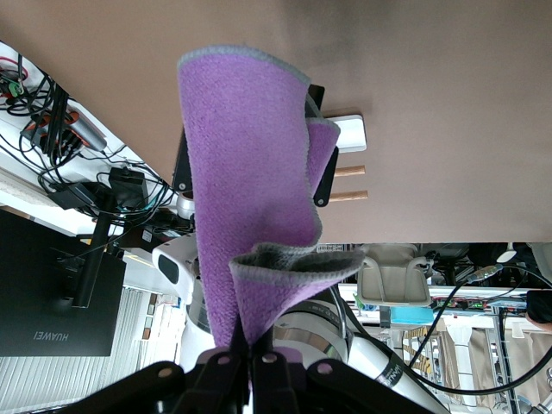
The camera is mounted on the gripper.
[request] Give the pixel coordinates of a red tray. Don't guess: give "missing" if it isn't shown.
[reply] missing
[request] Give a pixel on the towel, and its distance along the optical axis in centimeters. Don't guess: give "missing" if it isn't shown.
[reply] (245, 223), 16.1 cm
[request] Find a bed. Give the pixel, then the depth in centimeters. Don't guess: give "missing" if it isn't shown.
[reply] missing
